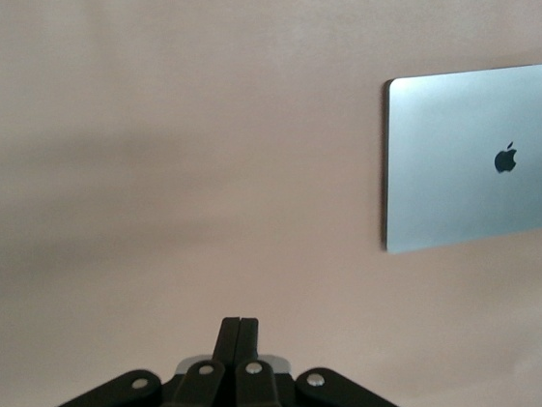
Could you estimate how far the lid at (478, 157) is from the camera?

45.6cm

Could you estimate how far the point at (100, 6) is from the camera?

33.4cm

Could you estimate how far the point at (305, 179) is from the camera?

42.9cm

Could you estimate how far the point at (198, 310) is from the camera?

45.8cm

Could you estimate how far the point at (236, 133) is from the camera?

39.7cm

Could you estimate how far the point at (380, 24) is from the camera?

38.8cm

